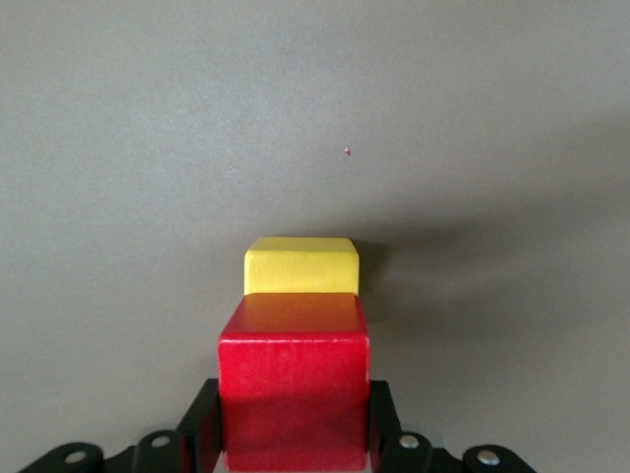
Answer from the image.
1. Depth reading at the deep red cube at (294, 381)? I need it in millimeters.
137 mm
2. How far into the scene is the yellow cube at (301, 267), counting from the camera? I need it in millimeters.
179 mm
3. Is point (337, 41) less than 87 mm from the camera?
no
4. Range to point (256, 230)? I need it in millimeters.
226 mm
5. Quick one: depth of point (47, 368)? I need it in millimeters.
237 mm
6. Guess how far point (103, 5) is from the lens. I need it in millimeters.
210 mm
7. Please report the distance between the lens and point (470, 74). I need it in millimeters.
215 mm
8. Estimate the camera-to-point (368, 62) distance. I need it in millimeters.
214 mm
